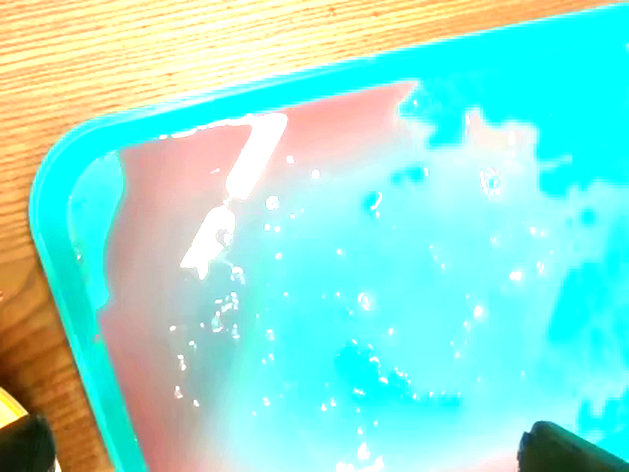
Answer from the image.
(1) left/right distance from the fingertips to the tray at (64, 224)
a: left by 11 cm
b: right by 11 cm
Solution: a
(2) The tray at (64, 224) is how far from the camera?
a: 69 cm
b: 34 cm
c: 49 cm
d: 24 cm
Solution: d
